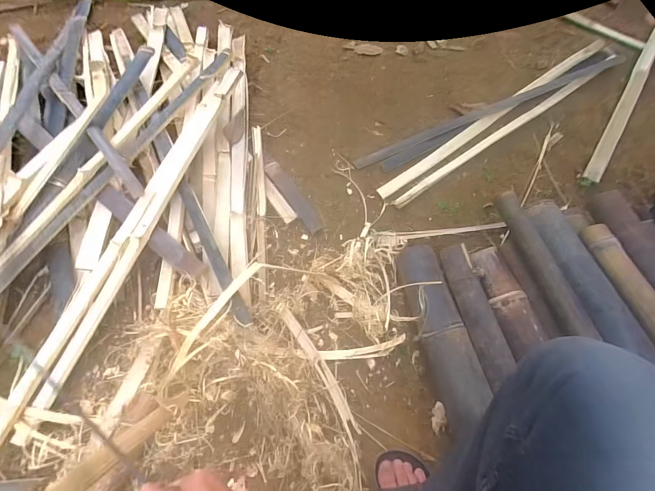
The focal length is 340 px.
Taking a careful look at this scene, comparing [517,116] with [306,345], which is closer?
[306,345]

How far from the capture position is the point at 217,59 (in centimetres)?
99.3

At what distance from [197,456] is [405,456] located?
373 mm

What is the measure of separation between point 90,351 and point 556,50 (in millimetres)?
1559

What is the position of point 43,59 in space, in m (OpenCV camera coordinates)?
(-0.795, -0.521, 0.954)

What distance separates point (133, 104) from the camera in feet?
2.98

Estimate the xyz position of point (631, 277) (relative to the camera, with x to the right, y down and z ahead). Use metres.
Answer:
(0.561, 0.059, 0.627)

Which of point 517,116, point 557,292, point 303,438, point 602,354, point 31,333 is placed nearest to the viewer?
point 602,354

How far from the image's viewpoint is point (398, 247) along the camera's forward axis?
80.0 centimetres

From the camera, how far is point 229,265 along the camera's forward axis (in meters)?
0.78

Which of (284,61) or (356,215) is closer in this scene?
(356,215)

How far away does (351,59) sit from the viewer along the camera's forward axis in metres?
1.10

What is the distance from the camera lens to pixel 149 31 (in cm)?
104.8

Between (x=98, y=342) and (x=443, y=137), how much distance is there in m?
0.98

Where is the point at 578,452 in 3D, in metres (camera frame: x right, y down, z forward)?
(0.222, 0.183, 0.300)

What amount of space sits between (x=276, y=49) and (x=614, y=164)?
1.06 m

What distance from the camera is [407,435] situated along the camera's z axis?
2.061ft

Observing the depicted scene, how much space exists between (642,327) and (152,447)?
89.3 centimetres

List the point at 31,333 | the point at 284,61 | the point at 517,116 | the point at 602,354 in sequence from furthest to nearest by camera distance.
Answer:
the point at 284,61 → the point at 517,116 → the point at 31,333 → the point at 602,354

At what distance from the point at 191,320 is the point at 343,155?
575mm

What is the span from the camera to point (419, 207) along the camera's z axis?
0.87m

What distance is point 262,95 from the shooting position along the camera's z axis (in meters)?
1.01
